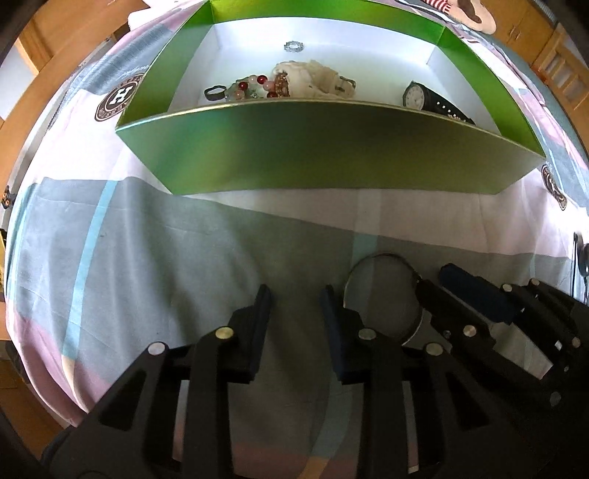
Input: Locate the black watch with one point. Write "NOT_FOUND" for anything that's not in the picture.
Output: 416,98
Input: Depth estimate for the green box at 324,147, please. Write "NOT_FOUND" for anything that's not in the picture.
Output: 98 mm
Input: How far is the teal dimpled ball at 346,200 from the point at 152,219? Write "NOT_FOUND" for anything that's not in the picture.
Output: NOT_FOUND
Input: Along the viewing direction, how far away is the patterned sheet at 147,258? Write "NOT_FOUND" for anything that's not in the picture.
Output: 123 mm
